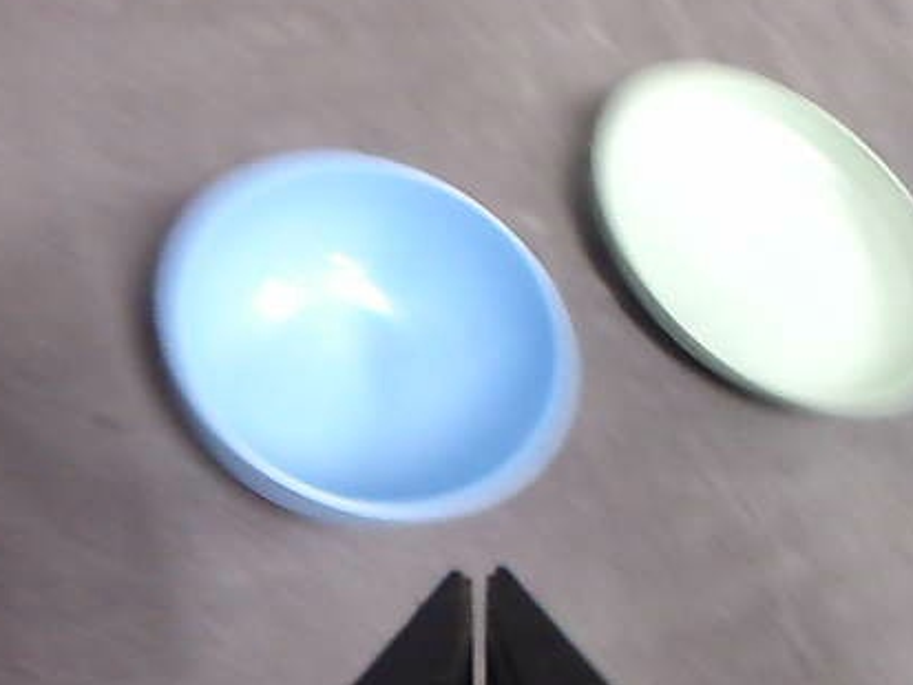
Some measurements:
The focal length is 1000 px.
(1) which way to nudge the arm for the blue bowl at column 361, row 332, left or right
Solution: Left.
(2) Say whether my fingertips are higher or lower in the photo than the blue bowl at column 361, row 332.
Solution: Lower.
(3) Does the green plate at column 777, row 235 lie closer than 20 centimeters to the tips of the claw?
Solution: Nope.
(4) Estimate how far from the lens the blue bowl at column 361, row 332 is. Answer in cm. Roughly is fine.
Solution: 38 centimeters.
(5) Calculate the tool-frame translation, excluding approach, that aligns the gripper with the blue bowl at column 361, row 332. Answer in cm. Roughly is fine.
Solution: Left 5 centimeters, down 5 centimeters.
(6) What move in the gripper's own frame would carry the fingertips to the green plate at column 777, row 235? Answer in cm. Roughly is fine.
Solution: Right 15 centimeters, down 5 centimeters, forward 39 centimeters.
